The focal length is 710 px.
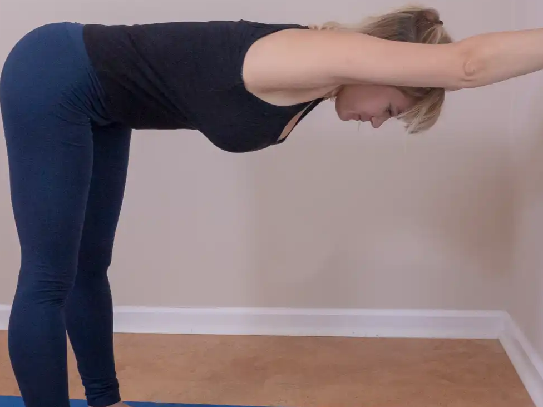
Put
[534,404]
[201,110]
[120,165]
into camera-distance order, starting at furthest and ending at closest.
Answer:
[534,404] → [120,165] → [201,110]

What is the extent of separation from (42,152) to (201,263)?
154cm

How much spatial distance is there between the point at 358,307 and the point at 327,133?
0.72m

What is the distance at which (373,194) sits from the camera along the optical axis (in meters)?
2.87

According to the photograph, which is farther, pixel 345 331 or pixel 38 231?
pixel 345 331

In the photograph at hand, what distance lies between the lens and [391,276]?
2.89m

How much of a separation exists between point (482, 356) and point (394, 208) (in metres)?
0.65

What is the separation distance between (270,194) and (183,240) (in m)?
0.42

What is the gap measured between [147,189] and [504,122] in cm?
146

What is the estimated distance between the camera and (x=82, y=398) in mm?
2212

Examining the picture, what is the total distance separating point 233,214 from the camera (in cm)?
293

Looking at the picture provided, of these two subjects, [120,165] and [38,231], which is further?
[120,165]

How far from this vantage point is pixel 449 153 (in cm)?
284

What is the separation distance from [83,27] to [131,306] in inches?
66.9

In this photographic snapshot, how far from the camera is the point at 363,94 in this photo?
5.22ft

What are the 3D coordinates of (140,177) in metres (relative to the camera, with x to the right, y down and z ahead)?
(-0.55, -0.11, 2.97)

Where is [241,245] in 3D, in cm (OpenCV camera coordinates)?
(-13, 17, 294)

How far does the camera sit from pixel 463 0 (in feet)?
9.14

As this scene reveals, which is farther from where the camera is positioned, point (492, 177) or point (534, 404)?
point (492, 177)

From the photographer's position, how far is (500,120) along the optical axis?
2810mm

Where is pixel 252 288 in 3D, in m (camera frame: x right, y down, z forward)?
(-0.08, 0.35, 2.94)

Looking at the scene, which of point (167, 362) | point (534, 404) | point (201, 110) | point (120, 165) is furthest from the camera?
point (167, 362)

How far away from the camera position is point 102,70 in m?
1.49
